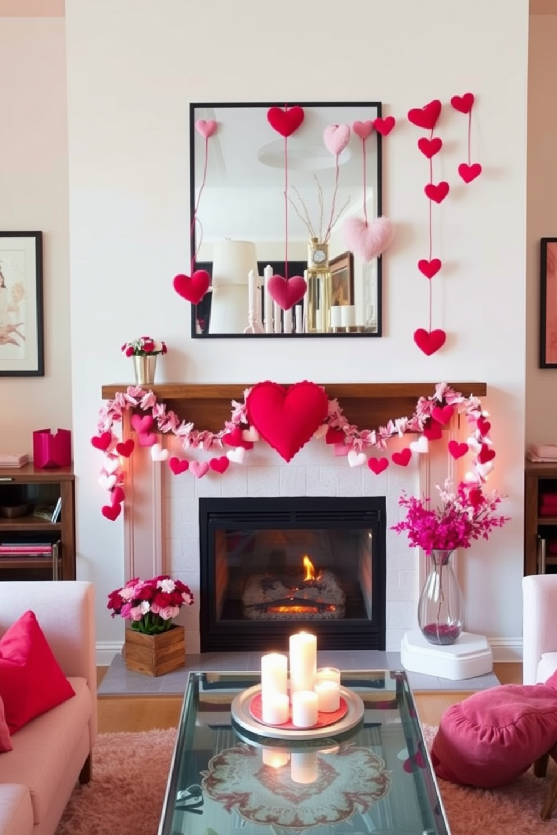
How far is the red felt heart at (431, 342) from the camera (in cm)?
374.8
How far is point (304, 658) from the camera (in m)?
2.469
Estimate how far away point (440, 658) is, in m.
3.625
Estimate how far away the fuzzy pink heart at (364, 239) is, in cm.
370.5
